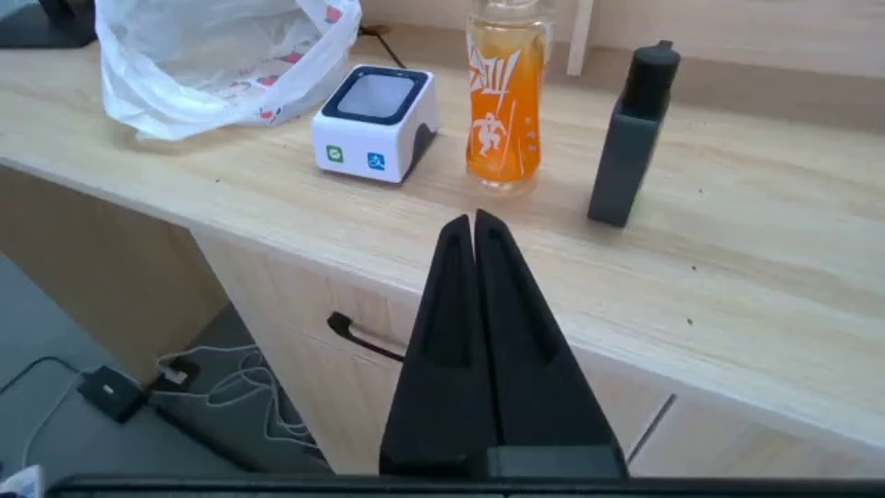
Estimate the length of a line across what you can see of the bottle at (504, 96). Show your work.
Real size: about 5.5 cm
Edges: (471, 96), (540, 96)
Size in the image = 540 - 471 = 69 px
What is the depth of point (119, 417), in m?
1.376
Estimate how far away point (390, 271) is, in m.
0.382
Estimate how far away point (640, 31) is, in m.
0.601
